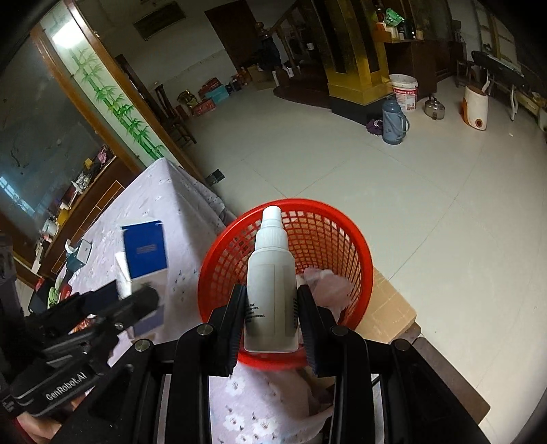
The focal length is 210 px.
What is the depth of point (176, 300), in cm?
28.3
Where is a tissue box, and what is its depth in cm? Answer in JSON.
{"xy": [143, 261], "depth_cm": 12.0}
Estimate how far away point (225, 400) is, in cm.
17.9
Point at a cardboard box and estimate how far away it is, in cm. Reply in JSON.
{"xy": [263, 79], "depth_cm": 277.5}
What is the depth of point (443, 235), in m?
0.850
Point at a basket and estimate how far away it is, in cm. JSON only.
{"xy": [323, 239], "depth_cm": 28.5}
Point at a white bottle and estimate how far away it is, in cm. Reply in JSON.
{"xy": [270, 318], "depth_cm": 10.5}
